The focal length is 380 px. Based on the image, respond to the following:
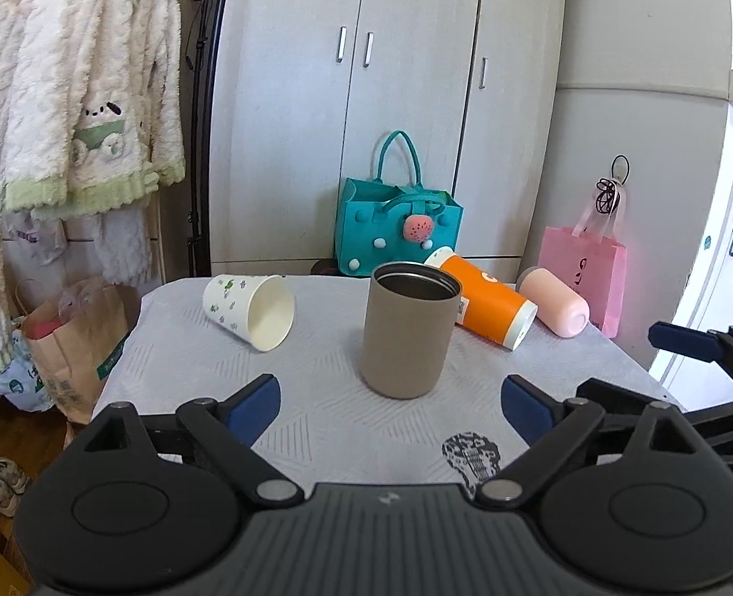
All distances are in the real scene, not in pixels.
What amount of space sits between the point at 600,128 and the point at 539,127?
0.717 feet

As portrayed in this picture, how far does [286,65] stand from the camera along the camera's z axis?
0.796m

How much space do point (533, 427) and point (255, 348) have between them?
0.296 m

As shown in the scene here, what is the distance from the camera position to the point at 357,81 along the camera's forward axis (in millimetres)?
864

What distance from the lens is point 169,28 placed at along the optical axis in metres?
0.611

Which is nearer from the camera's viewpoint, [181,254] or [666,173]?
[666,173]

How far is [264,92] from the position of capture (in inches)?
31.99

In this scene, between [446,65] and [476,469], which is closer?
[476,469]

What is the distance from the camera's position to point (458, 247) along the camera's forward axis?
1185 mm

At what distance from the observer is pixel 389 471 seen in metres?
0.252

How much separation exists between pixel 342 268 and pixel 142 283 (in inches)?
22.86

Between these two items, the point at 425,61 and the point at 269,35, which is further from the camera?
the point at 425,61

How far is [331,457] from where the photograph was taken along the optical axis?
258 mm

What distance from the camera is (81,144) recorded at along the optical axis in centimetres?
46.9

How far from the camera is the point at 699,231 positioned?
0.614m

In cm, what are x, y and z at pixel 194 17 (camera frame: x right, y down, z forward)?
(-55.0, -86.4, 86.5)

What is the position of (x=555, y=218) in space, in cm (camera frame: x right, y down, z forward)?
(62.0, -26.0, 113.7)

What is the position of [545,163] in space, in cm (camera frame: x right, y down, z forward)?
(61.3, -46.4, 116.5)

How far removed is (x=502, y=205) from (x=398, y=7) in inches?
27.31

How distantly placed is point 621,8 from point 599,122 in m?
0.399

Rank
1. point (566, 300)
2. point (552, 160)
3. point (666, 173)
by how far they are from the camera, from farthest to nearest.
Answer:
point (552, 160) > point (666, 173) > point (566, 300)

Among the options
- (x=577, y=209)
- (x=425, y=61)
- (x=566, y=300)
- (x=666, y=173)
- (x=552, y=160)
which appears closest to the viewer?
(x=566, y=300)

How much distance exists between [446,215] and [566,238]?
394 mm
